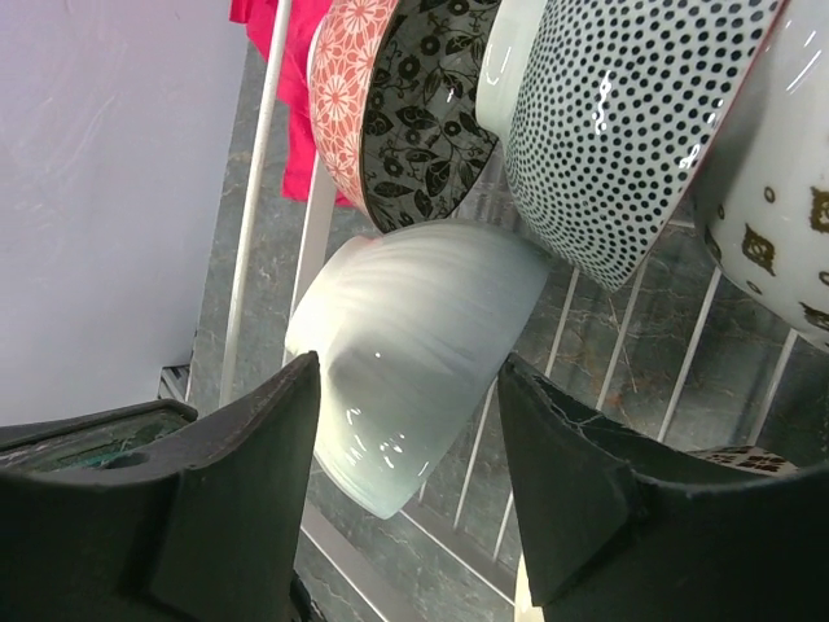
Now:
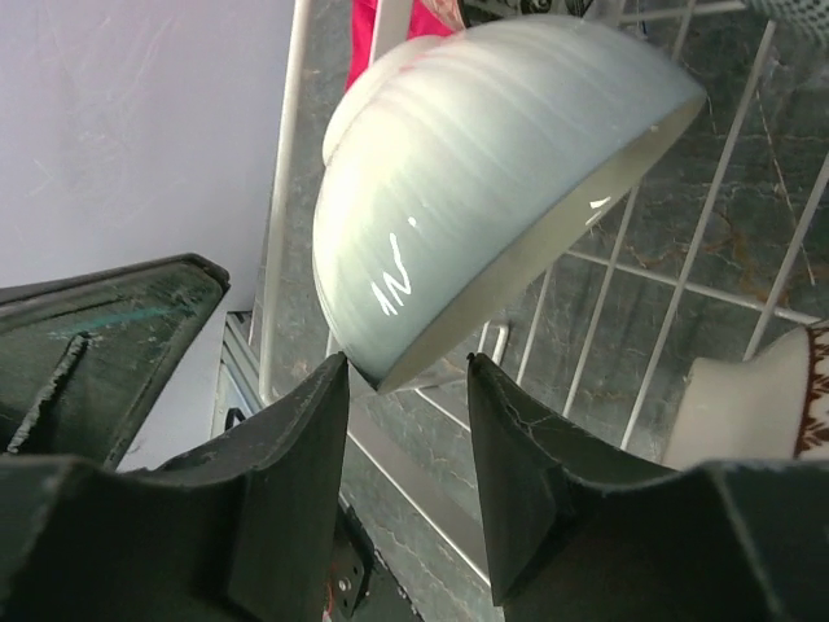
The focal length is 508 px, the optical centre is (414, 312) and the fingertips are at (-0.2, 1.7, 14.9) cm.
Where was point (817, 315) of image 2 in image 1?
[638, 415]
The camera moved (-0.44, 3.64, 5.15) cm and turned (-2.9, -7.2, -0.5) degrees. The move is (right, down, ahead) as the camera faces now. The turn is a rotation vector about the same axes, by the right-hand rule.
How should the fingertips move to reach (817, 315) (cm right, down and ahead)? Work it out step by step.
Match in image 1: (638, 415)
Lens distortion: small
Corrected for the turn = (638, 415) rotated by (2.9, 7.2, 0.5) degrees = (716, 397)
Shift in x = 716 - 817 = -101 px
Pixels from centre = 716 - 414 = 302 px
Depth = (focal length · move right - pixels from centre · move ahead) / shift = (508 · (-0.44) - 302 · 5.15) / (-101) = (-223.52 - 1555.3) / (-101) = -1778.82 / (-101) = 17.6 cm
Right of the camera ≈ 14.2 cm
Down from the camera ≈ 0.1 cm
From the fingertips = (right, down, depth) - fingertips = (14.2, 0.1, 17.6) - (-0.2, 1.7, 14.9) = (14.4, -1.6, 2.7) cm
Between the fingers? no
